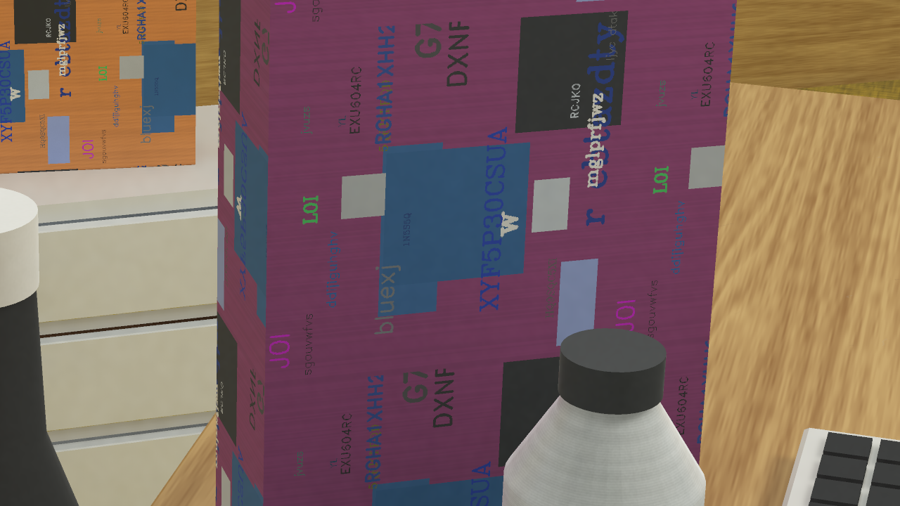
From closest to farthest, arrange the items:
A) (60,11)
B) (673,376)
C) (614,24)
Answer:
(614,24) < (673,376) < (60,11)

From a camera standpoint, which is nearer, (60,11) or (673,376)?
(673,376)

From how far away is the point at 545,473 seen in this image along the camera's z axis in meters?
0.78

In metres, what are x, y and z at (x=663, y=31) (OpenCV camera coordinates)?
(0.065, -0.068, 0.848)

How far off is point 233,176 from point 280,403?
0.07 metres

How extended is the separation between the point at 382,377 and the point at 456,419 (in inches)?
1.21

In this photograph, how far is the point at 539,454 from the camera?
785mm

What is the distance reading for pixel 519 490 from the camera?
786 mm

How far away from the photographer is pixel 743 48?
3805 mm

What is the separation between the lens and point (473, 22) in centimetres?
82.6

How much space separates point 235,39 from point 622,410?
0.571ft

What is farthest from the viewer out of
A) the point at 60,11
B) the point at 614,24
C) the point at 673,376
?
the point at 60,11

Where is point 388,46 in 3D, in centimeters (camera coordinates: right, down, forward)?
(-1.8, -6.1, 82.1)

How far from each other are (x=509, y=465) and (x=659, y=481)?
0.152 feet

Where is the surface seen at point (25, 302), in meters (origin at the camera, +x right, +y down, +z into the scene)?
(-0.091, 0.011, 0.597)

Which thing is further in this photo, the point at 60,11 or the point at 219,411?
the point at 60,11

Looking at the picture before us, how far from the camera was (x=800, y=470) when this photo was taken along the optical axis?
0.98 meters

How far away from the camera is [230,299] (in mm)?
884

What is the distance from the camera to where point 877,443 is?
1002mm

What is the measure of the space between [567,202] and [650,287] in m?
0.04

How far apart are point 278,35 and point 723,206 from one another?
47.9 centimetres

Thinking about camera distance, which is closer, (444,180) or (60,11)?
(444,180)

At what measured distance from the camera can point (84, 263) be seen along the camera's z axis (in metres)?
2.09
